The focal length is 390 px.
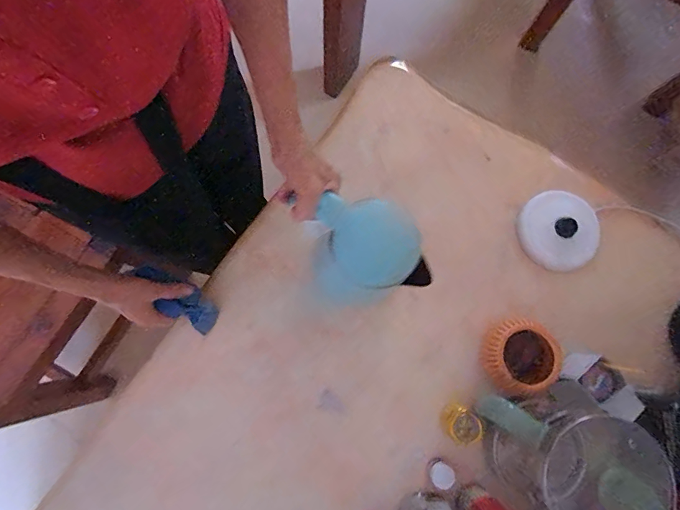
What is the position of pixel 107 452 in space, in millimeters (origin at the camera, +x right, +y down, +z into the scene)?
(-348, 296, 592)

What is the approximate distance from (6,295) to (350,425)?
77.0 cm

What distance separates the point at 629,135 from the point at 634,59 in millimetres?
266

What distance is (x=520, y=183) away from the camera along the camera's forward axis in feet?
2.318

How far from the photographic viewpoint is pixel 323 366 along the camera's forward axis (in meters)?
0.641

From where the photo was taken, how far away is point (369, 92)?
0.733 meters

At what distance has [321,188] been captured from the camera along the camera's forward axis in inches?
17.78

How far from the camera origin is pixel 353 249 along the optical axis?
460 millimetres

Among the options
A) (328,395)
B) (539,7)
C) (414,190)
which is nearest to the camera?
(328,395)

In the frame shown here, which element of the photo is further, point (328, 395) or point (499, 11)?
point (499, 11)

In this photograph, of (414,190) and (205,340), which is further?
(414,190)

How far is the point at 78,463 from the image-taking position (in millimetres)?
580

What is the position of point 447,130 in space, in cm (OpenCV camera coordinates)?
(19.8, -23.0, 72.8)

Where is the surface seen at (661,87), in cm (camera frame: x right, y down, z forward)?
(111.3, -58.0, 135.6)

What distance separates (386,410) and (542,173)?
0.498 meters

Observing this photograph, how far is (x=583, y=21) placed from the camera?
5.160ft

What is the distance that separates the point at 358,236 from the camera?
18.13 inches

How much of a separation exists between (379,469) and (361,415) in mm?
82

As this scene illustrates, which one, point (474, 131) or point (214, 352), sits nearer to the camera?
point (214, 352)

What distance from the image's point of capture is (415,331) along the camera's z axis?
25.68 inches

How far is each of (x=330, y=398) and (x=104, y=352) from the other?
497 mm

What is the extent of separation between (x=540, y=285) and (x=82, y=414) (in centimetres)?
123.5

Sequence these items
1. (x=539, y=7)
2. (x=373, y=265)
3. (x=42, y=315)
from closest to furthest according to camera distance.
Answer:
(x=373, y=265) < (x=42, y=315) < (x=539, y=7)
